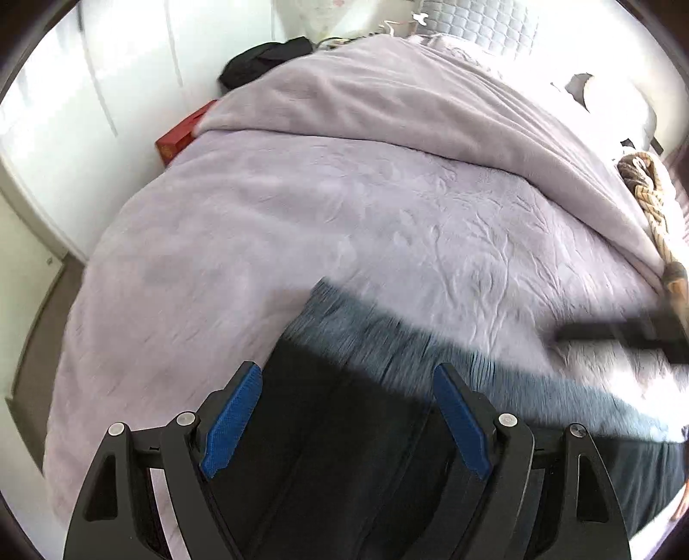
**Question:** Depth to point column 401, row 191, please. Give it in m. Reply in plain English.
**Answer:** The image puts point column 401, row 191 at a depth of 0.171 metres.

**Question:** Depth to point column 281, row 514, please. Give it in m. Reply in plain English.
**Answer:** The image puts point column 281, row 514 at a depth of 0.084 metres.

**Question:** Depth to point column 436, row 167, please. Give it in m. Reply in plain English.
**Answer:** The image puts point column 436, row 167 at a depth of 0.190 metres.

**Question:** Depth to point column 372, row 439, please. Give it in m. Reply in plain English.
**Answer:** The image puts point column 372, row 439 at a depth of 0.101 metres.

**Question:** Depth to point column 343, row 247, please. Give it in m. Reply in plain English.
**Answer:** The image puts point column 343, row 247 at a depth of 0.147 metres.

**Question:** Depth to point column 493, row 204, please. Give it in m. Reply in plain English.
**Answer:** The image puts point column 493, row 204 at a depth of 0.176 metres.

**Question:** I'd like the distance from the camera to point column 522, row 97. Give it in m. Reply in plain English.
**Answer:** The depth at point column 522, row 97 is 0.350 metres.

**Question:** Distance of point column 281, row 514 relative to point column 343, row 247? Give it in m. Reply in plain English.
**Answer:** The straight-line distance between point column 343, row 247 and point column 281, row 514 is 0.139 metres.

